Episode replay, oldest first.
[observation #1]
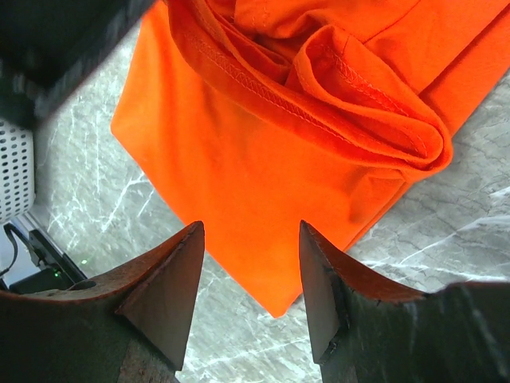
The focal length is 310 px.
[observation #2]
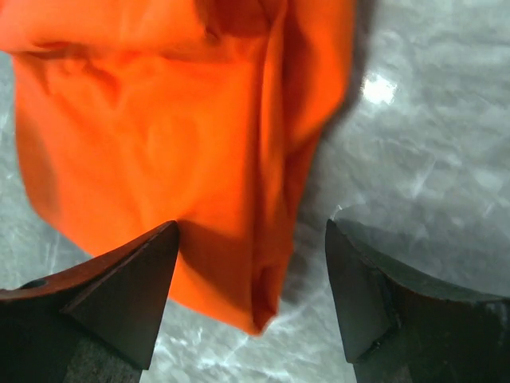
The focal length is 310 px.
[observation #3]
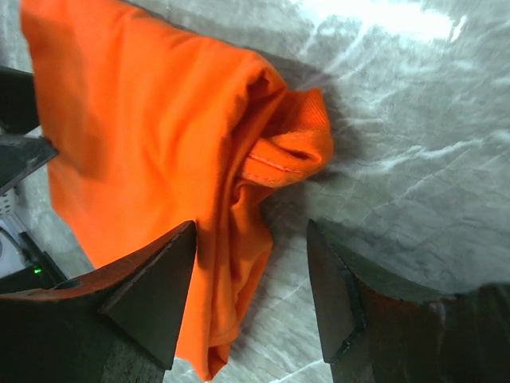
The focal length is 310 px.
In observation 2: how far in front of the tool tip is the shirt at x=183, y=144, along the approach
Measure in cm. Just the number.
2.6
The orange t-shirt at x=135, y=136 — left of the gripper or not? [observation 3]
yes
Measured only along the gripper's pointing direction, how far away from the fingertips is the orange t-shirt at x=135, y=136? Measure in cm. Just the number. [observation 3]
4.7
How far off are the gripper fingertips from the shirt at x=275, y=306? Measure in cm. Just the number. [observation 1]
10.5
